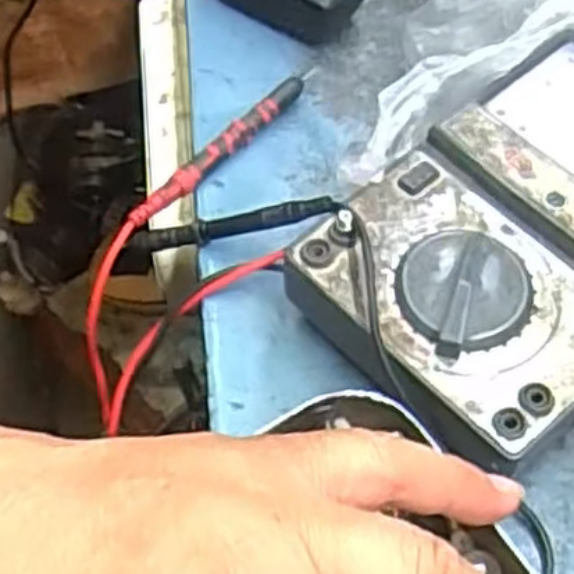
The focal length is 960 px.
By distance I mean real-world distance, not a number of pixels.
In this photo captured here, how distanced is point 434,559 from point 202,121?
26.9 centimetres

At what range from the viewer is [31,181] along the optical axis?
1.534m

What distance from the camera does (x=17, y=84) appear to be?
721mm

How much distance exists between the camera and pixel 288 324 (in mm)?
369

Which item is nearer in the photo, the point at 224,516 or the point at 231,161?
the point at 224,516

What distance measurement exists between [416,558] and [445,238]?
5.98 inches

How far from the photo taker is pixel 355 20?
1.545ft

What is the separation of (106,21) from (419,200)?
1.348 feet

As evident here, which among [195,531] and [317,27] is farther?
[317,27]

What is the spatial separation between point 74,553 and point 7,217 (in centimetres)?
135.0

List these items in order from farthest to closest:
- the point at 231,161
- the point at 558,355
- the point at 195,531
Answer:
the point at 231,161, the point at 558,355, the point at 195,531

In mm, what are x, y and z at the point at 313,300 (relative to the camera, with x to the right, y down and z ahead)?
(10, 5, 362)

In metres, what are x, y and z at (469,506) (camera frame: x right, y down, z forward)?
(0.048, 0.058, 0.251)

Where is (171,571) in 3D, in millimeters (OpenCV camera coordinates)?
(-23, 57, 198)

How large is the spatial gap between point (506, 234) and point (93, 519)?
193mm

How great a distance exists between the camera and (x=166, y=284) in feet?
1.434

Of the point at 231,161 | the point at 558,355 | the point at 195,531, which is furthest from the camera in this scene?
the point at 231,161

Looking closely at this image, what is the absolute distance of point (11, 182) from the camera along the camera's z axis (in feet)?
5.072

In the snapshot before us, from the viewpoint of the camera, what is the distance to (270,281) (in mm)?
378

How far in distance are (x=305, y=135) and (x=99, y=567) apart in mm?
262

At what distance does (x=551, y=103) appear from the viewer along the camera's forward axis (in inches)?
15.24

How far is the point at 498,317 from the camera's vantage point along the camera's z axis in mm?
318
